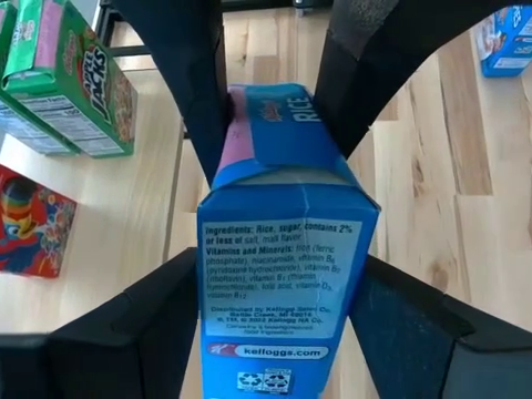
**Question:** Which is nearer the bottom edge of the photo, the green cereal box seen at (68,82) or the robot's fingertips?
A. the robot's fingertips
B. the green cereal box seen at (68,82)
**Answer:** A

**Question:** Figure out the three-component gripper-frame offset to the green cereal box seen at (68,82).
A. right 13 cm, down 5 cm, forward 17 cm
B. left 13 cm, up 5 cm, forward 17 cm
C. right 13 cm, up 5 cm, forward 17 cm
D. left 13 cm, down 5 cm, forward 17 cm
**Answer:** B

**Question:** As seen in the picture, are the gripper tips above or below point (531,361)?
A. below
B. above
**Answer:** B

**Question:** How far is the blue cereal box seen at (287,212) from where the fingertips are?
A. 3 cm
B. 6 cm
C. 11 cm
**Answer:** A

